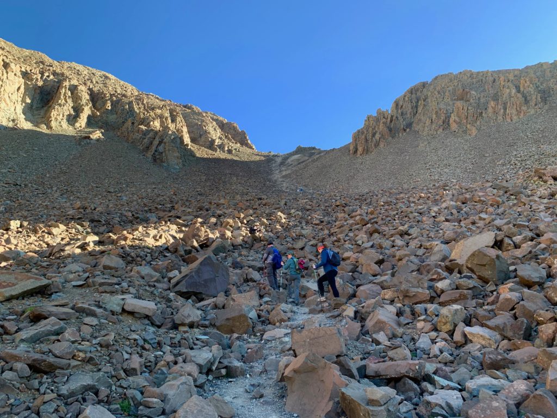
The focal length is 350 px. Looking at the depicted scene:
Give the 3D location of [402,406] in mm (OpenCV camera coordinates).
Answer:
(1360, 2172, 3857)

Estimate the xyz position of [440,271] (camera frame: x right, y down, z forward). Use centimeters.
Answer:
(353, 136, 766)

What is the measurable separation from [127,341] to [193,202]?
51.8 ft

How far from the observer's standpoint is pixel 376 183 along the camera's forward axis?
26.9 meters

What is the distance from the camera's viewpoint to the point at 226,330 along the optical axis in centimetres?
675

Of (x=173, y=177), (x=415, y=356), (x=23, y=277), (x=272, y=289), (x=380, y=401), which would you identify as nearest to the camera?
(x=380, y=401)

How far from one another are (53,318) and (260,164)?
40953mm

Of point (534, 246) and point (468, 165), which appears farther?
point (468, 165)

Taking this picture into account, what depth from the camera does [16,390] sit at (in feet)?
12.3

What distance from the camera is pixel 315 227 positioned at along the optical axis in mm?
15664

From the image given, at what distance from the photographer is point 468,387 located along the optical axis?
4.11 metres

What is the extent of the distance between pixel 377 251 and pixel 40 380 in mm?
8976

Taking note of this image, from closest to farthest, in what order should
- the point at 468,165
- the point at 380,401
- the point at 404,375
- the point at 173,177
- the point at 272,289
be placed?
the point at 380,401 < the point at 404,375 < the point at 272,289 < the point at 468,165 < the point at 173,177

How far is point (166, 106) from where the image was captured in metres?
40.3

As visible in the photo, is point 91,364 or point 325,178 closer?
point 91,364

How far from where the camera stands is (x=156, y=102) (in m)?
48.8

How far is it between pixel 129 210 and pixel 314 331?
13.7 m

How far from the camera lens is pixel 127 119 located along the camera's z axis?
120 ft

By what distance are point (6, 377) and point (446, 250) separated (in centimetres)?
899

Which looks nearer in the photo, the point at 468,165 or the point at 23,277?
the point at 23,277

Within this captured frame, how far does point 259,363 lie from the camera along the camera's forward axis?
18.2ft

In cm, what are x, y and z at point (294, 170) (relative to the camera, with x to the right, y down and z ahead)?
(178, -441, 4038)

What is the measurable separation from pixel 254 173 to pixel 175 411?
3598cm
